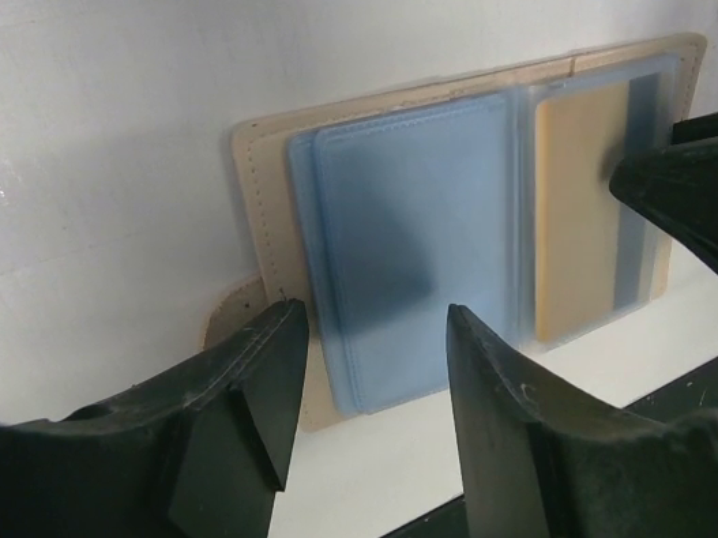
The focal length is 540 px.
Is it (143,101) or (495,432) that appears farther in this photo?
(143,101)

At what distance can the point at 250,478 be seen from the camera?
3.78 inches

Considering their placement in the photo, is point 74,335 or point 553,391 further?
point 74,335

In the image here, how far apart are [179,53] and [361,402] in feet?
0.412

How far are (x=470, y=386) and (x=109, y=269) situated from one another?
3.62 inches

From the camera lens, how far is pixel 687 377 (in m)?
0.285

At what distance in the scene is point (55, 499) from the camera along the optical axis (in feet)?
0.157

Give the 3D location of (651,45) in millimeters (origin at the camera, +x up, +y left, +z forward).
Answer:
(72, -95, 163)

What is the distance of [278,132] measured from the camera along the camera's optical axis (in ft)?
0.435

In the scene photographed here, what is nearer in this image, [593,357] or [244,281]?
[244,281]

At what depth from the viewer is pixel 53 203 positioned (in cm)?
12.2

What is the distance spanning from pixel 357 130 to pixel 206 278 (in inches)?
2.22

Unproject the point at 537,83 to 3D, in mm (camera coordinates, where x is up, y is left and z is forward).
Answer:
(55, -53, 154)

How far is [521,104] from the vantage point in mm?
154

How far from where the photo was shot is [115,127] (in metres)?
0.119

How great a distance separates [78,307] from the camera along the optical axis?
136 mm

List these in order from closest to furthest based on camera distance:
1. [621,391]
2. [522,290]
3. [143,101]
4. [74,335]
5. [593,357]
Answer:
[143,101] < [74,335] < [522,290] < [593,357] < [621,391]

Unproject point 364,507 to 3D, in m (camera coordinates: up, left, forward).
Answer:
(-0.099, -0.002, 0.223)

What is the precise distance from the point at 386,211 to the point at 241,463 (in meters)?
0.083

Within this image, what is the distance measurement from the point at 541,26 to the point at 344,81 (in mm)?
61

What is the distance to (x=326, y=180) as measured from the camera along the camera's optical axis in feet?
0.463

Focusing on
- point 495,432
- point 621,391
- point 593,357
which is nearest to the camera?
point 495,432

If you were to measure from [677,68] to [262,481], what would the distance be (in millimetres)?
181
